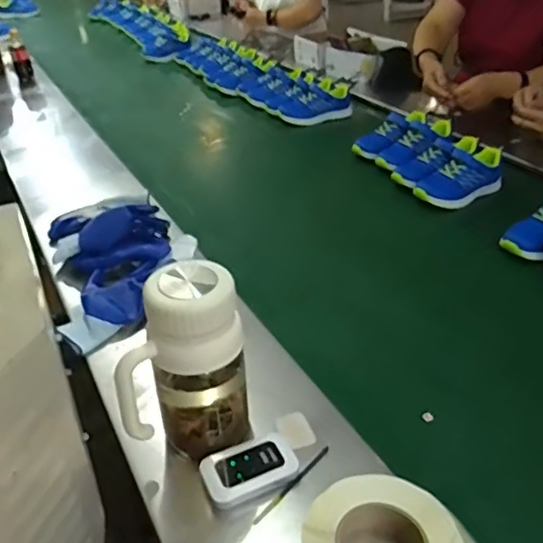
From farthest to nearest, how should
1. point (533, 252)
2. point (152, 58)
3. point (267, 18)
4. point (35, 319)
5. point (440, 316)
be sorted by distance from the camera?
point (267, 18)
point (152, 58)
point (533, 252)
point (440, 316)
point (35, 319)

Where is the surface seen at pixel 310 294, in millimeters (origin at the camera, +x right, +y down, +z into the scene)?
(65, 38, 937)

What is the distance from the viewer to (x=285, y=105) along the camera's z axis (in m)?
1.588

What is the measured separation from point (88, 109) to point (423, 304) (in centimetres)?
126.4

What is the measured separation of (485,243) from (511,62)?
786mm

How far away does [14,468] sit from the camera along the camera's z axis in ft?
1.718

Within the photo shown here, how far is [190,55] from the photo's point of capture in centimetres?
203.7

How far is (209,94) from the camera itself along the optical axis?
1783mm

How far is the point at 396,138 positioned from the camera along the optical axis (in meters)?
1.298

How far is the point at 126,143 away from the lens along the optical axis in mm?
1490

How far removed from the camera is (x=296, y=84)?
1631mm

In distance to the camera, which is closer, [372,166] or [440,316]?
[440,316]

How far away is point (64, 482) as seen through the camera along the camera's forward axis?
0.609 m

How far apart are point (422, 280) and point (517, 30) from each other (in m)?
0.980

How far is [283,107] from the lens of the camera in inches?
62.51

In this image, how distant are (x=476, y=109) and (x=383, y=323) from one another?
79.6 centimetres

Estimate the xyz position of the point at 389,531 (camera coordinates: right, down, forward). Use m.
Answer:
(0.108, 0.239, 0.520)

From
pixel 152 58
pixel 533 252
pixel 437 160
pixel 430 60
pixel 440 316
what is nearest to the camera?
pixel 440 316

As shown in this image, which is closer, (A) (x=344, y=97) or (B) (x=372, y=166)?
(B) (x=372, y=166)

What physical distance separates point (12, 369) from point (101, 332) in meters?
0.284

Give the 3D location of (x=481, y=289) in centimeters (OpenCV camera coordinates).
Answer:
(33.7, 2.9, 90.9)

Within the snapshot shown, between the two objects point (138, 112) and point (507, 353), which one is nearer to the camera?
point (507, 353)

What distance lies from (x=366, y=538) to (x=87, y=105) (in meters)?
1.559
